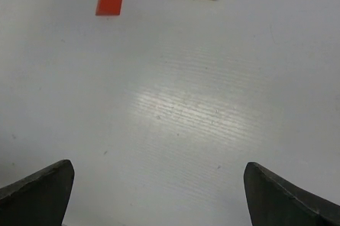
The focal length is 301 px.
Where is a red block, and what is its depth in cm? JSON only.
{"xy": [109, 1], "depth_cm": 39.1}
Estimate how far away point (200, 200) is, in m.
0.325
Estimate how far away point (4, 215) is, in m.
0.089
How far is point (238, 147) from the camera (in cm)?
31.6
